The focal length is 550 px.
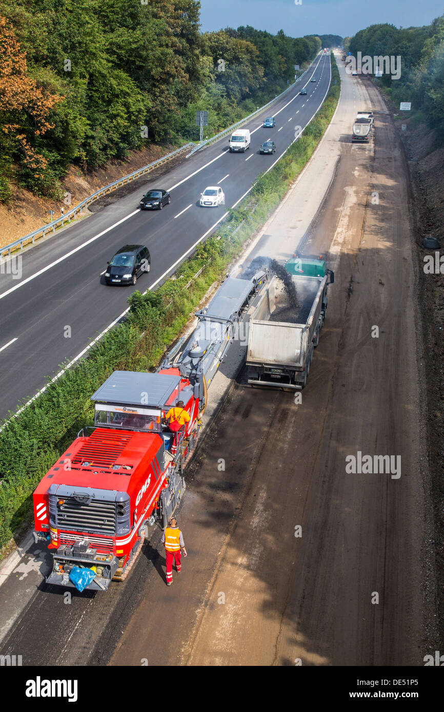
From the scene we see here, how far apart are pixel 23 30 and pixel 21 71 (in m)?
3.16

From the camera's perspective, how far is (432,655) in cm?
1012

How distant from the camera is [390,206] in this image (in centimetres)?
3850

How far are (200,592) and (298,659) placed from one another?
94.7 inches

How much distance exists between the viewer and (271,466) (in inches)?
597

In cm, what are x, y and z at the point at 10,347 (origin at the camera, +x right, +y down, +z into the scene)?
(-823, -33, 2142)

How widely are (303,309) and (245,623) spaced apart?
1277 cm

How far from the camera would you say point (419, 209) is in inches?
1496

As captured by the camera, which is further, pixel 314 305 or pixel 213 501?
pixel 314 305

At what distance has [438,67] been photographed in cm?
5122

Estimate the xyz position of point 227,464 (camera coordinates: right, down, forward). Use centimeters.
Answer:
(16, 302, 1527)

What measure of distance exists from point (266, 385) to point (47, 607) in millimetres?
9886

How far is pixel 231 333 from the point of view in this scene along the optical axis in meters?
19.0

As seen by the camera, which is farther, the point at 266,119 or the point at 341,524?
the point at 266,119

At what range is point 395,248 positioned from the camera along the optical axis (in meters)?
31.6

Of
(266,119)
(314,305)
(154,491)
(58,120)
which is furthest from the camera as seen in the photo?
(266,119)

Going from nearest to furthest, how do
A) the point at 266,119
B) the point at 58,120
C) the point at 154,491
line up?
the point at 154,491
the point at 58,120
the point at 266,119

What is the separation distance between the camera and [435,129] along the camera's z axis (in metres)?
51.2

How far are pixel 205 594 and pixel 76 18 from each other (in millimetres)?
37870

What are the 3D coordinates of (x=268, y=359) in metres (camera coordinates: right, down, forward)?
(1.50, 0.12, 17.84)

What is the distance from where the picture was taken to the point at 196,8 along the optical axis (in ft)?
186

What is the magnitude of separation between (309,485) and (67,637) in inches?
270

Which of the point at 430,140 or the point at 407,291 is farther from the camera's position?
the point at 430,140
